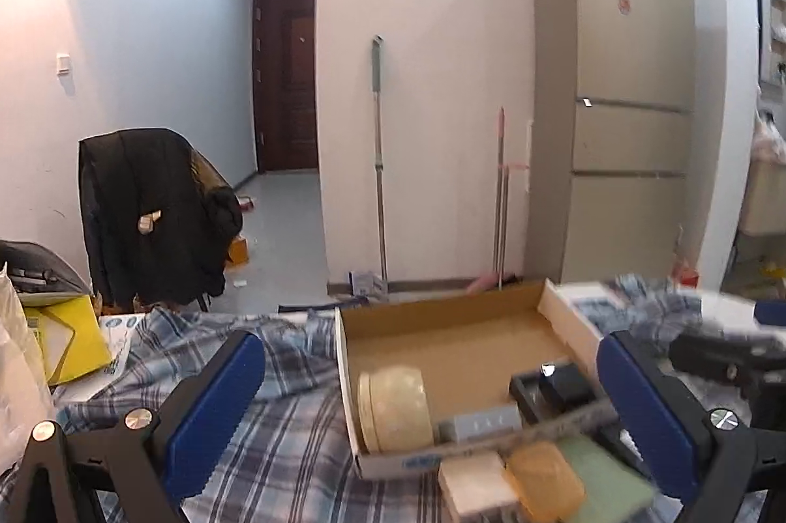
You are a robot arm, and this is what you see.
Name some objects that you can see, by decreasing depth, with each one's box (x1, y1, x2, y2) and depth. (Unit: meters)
orange plastic object: [227, 236, 249, 267], 2.135 m
black jacket: [78, 129, 242, 309], 1.179 m
shallow cardboard box: [335, 282, 616, 479], 0.399 m
beige round container: [357, 366, 434, 453], 0.249 m
gray power strip: [438, 403, 522, 443], 0.247 m

